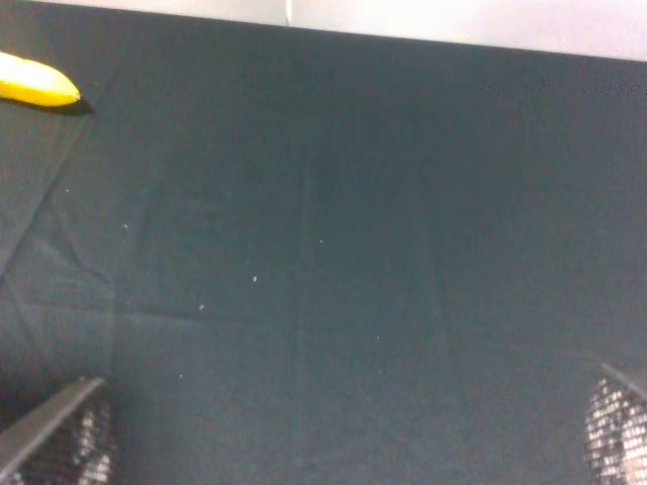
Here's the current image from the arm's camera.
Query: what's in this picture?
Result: a mostly empty dark cloth surface with a few white specks, a yellow banana-like object poking in at the upper left, and gripper fingers with a mesh-like texture in the bottom corners.
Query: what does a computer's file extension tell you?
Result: it hints at what type of file it is and which program should open it.
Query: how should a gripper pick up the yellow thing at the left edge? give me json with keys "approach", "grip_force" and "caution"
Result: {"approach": "move left until the whole object is in view, then close the fingers across its narrow width", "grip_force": "gentle", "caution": "part of it is out of frame, and it may bruise if it's real fruit"}
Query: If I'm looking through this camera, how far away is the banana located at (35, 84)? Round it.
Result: about 53 cm
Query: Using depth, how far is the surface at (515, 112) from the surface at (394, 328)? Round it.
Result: about 28 cm
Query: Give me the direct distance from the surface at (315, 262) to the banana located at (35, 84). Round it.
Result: about 29 cm
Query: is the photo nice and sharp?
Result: not really, it looks a bit soft and grainy, though the main things are still easy to make out.
